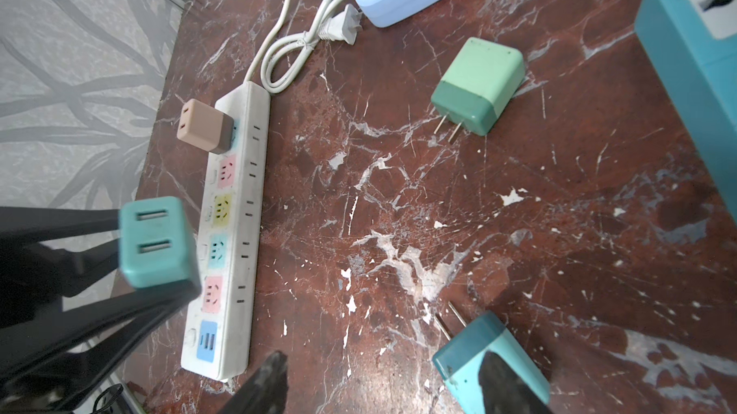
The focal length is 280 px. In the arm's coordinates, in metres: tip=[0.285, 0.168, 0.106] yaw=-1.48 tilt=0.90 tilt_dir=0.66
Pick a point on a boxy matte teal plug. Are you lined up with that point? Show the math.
Boxy matte teal plug: at (158, 259)
Going straight down, the gripper lands at: (464, 326)
Gap right in the picture ≈ -0.101 m
Gap up in the picture ≈ 0.036 m
Picture right, in the arm's axes = (cos(yaw), sin(yaw)) = (cos(-1.48), sin(-1.48)) = (0.091, -0.996)
Picture up, in the arm's axes = (-sin(yaw), cos(yaw)) = (0.996, 0.091)
Move = gap right × picture right + gap up × picture up = -0.101 × (0.091, -0.996) + 0.036 × (0.996, 0.091) = (0.027, 0.104) m
Goal = tip + move = (0.285, 0.168) + (0.027, 0.104) = (0.312, 0.272) m
Length of the move = √(0.027² + 0.104²) = 0.107 m
Lined up (within 0.02 m)? 0.107 ≥ 0.02, so no
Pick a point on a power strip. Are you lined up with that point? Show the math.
Power strip: at (215, 352)
Going straight down, the gripper lands at: (464, 326)
Gap right in the picture ≈ -0.233 m
Gap up in the picture ≈ -0.033 m
Picture right, in the arm's axes = (cos(yaw), sin(yaw)) = (cos(-1.48), sin(-1.48)) = (0.091, -0.996)
Picture up, in the arm's axes = (-sin(yaw), cos(yaw)) = (0.996, 0.091)
Move = gap right × picture right + gap up × picture up = -0.233 × (0.091, -0.996) + (-0.033) × (0.996, 0.091) = (-0.054, 0.229) m
Goal = tip + move = (0.285, 0.168) + (-0.054, 0.229) = (0.231, 0.397) m
Length of the move = √((-0.054)² + 0.229²) = 0.235 m
Lined up (within 0.02 m)? 0.235 ≥ 0.02, so no
